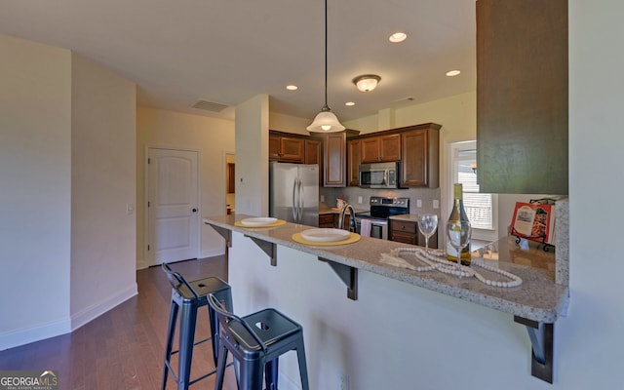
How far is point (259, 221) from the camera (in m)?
1.949
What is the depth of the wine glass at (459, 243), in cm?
99.5
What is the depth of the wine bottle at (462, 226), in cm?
107.8
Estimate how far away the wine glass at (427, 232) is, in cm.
121.6
